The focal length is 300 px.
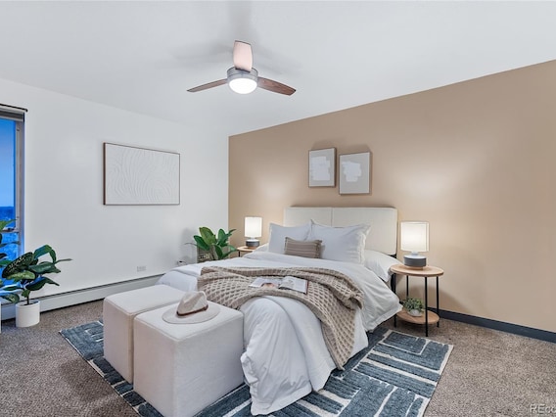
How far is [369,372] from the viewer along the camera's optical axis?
221 cm

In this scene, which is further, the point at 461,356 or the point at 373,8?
the point at 461,356

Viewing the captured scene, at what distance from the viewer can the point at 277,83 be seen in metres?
2.65

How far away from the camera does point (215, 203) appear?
5406 millimetres

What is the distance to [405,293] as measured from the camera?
3483 millimetres

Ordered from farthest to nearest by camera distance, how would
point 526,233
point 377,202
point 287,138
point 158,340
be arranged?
point 287,138, point 377,202, point 526,233, point 158,340

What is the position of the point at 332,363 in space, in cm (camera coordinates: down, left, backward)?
(112, -39, -215)

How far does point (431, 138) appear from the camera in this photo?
338cm

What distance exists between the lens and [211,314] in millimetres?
1968

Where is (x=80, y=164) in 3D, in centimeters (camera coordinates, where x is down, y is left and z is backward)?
(-55, 250, -379)

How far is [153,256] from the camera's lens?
14.8 feet

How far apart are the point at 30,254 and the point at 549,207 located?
5.03 m

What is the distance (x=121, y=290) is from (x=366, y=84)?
4068mm

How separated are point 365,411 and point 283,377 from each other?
1.73 feet

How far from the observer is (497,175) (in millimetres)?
2976

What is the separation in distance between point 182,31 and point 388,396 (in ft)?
9.81

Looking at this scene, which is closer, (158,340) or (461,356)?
(158,340)

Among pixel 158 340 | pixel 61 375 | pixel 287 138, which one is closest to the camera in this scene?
pixel 158 340

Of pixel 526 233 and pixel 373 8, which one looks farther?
pixel 526 233

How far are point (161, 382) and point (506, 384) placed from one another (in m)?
2.31

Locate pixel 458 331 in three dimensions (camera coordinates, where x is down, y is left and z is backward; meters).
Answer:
(1.22, -1.79, -2.95)

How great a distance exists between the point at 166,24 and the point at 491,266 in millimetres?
3665

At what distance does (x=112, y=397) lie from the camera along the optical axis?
1927 mm
